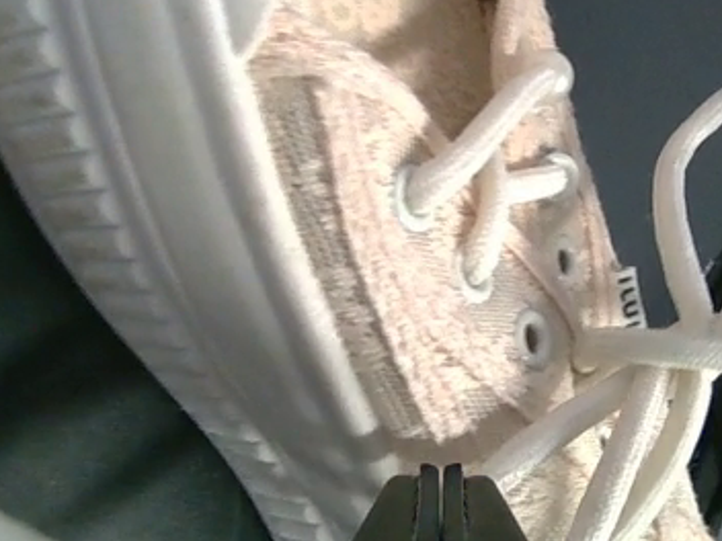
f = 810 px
- true distance the surface at (571,453) to the surface at (128,253): 0.069m
- the surface at (604,484) z distance from camera: 0.110m
- farther item, the surface at (128,253) vs the surface at (105,333): the surface at (105,333)
- depth to the surface at (616,478): 0.109m
- the surface at (571,453) distance from viewpoint: 0.119m
- the surface at (565,519) depth value: 0.116m
- camera-to-surface at (591,355) distance: 0.120m
